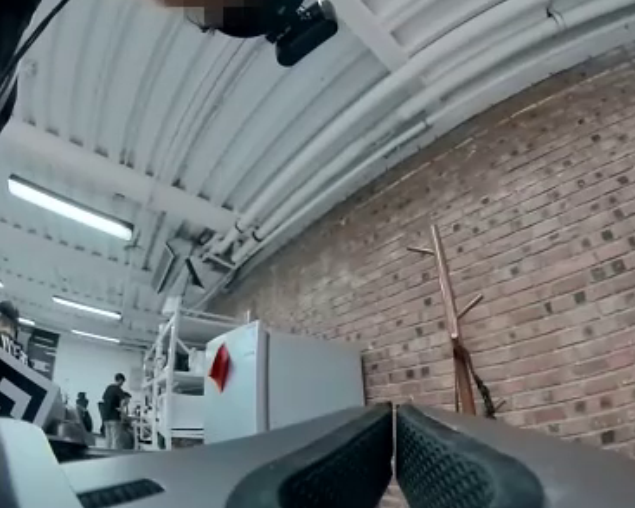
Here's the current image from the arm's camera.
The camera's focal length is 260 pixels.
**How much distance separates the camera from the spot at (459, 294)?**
0.928 m

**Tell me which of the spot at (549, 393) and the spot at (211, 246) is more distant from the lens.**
The spot at (211, 246)

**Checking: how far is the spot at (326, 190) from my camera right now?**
1.718 m

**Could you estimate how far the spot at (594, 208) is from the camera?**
0.587 m

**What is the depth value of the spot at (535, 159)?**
0.829 m

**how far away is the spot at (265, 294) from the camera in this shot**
2.318 m

